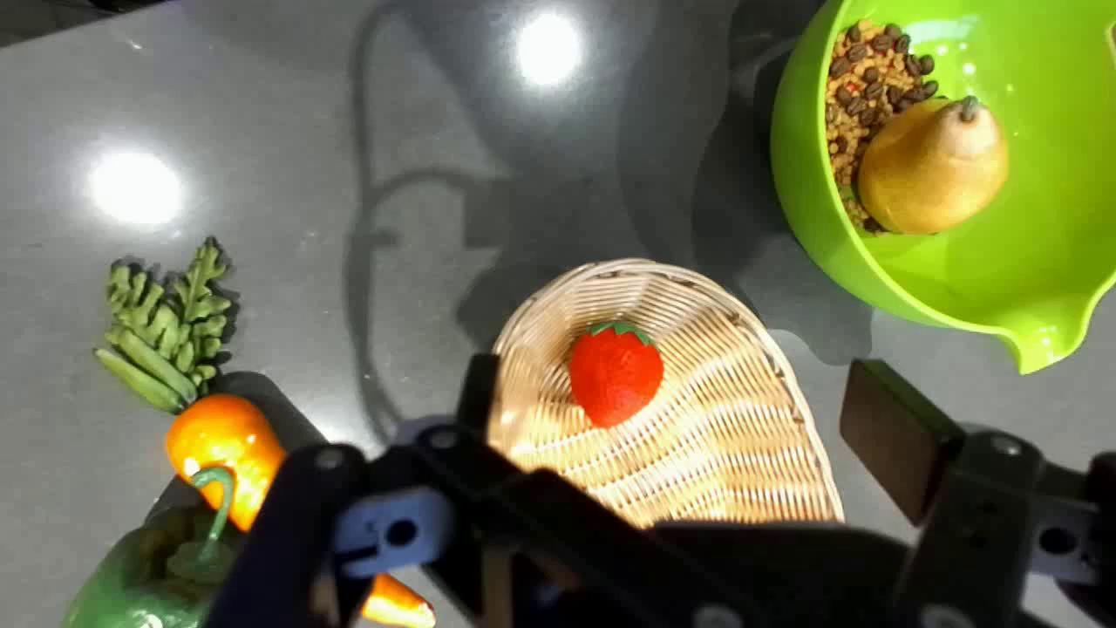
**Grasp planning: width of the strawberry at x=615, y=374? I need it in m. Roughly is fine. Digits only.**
0.05

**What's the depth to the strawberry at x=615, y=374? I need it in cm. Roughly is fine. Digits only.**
29

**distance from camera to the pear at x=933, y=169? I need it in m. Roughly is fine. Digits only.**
0.30

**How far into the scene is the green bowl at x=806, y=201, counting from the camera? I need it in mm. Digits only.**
286

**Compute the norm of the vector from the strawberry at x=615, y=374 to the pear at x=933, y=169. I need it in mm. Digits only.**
178

